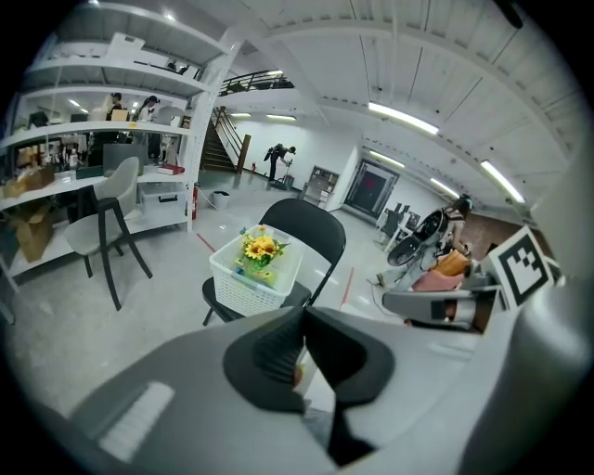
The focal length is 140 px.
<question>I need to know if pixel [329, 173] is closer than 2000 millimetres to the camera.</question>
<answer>No.</answer>
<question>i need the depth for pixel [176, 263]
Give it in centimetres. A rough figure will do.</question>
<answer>The depth is 91 centimetres.</answer>
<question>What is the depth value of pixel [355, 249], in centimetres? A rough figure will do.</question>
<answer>The depth is 260 centimetres.</answer>
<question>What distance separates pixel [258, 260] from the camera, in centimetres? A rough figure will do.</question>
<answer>Its depth is about 53 centimetres.</answer>
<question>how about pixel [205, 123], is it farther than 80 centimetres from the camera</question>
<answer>Yes.</answer>
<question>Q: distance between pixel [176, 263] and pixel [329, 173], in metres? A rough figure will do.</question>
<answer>4.18 metres</answer>
